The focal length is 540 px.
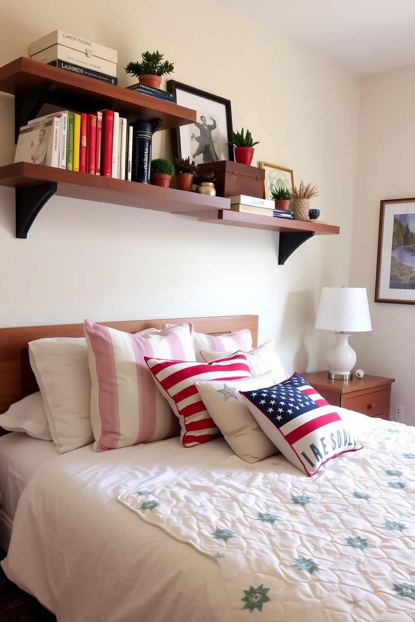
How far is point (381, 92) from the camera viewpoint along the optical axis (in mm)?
3395

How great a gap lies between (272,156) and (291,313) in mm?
918

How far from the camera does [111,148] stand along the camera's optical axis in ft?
6.14

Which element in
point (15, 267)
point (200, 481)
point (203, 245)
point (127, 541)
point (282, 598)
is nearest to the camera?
point (282, 598)

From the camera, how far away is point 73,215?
2105 millimetres

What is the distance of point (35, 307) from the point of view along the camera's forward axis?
2.01 metres

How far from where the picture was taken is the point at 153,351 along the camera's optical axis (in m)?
1.95

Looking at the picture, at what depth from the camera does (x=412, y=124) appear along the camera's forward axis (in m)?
3.27

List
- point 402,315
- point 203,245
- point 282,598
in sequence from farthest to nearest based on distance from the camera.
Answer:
point 402,315, point 203,245, point 282,598

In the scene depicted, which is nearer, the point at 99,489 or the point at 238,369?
the point at 99,489

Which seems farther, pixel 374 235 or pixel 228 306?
pixel 374 235

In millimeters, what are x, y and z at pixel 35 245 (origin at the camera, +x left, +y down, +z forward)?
(641, -246, 1997)

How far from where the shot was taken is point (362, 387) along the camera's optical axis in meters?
3.01

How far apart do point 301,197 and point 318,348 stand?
106cm

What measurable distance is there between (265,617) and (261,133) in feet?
7.95

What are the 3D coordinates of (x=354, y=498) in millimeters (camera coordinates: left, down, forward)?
(-403, 514, 1467)

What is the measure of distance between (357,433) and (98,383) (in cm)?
102

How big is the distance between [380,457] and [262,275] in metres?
1.40

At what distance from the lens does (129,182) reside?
191cm

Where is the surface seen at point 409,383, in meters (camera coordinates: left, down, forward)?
(-1.27, 0.45, 3.36)

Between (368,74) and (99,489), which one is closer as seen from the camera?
(99,489)

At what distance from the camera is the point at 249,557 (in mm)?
1148

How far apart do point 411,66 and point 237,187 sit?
1.65 m
